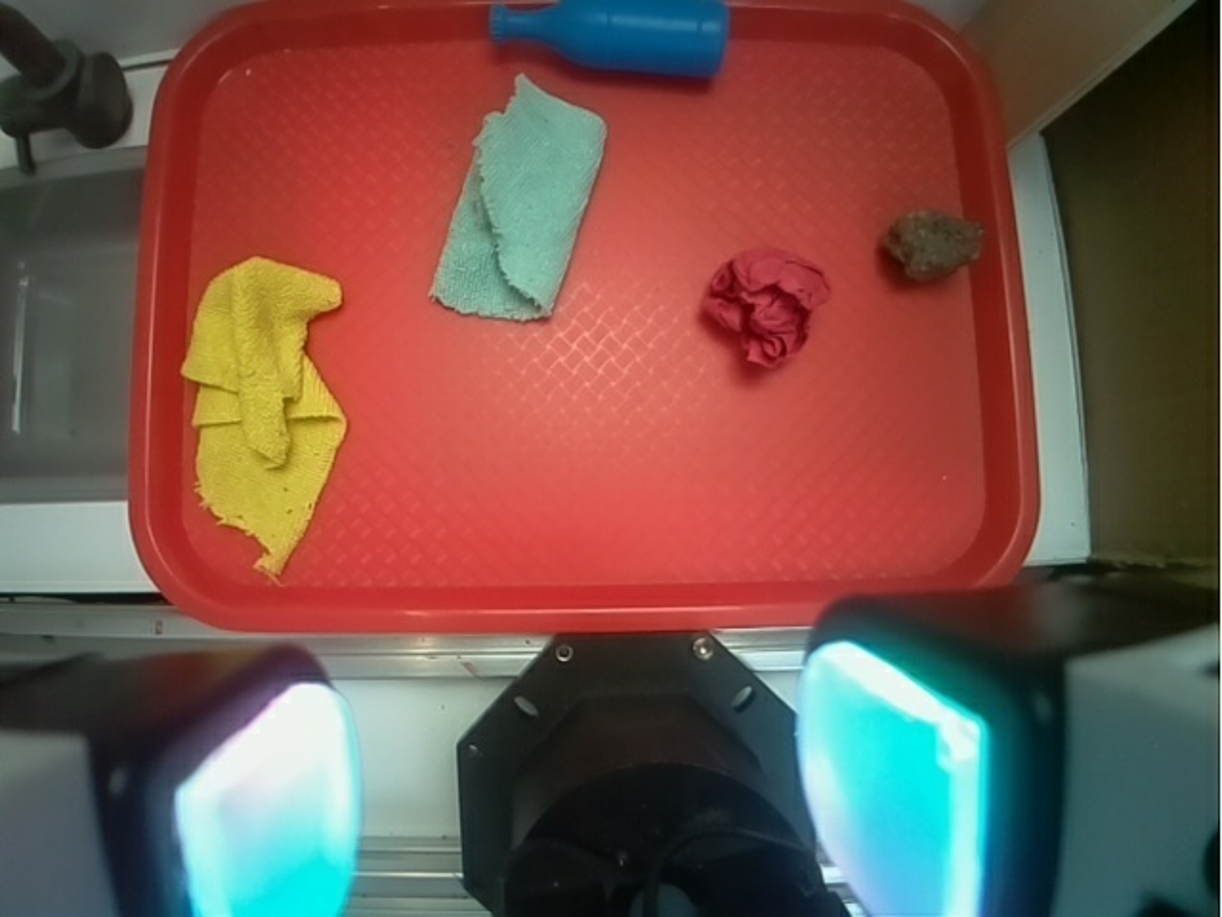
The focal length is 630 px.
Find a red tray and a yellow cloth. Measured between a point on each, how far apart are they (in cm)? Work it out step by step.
Red tray: at (611, 554), depth: about 28.7 cm
Yellow cloth: at (264, 405), depth: about 26.3 cm
Offset in the image plane: about 16.2 cm
Depth offset = 28.7 - 26.3 = 2.4 cm
Distance = sqrt(offset in the image plane^2 + depth offset^2) = sqrt(16.2^2 + 2.4^2) = 16.4 cm
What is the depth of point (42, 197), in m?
0.29
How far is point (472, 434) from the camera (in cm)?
28.9
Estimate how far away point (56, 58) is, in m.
0.25
